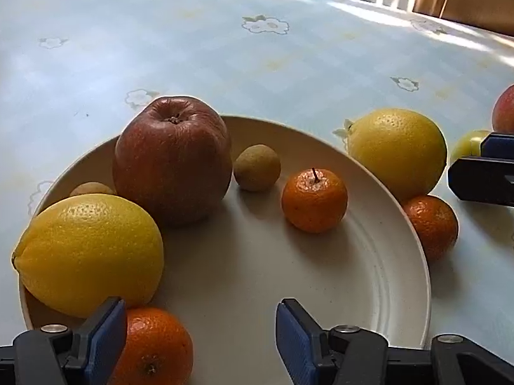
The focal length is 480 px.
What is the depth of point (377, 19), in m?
0.466
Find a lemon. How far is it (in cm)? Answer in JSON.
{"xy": [90, 251], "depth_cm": 18.6}
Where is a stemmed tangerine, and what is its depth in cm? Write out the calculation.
Pixel: (314, 201)
Edge pixels: (280, 201), (347, 201)
Size in the image = 347 - 280 = 67 px
Real size ≈ 3.7 cm
Distance from the camera = focal length · real size / size in the image = 480 · 3.7 / 67 = 26.5 cm
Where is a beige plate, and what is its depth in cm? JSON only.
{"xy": [271, 274], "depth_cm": 24.2}
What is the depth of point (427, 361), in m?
0.091
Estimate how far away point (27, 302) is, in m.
0.195
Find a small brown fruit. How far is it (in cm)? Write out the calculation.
Pixel: (257, 167)
Edge pixels: (257, 145), (257, 192)
Size in the image = 192 - 145 = 47 px
Real size ≈ 2.7 cm
Distance from the camera = focal length · real size / size in the image = 480 · 2.7 / 47 = 27.6 cm
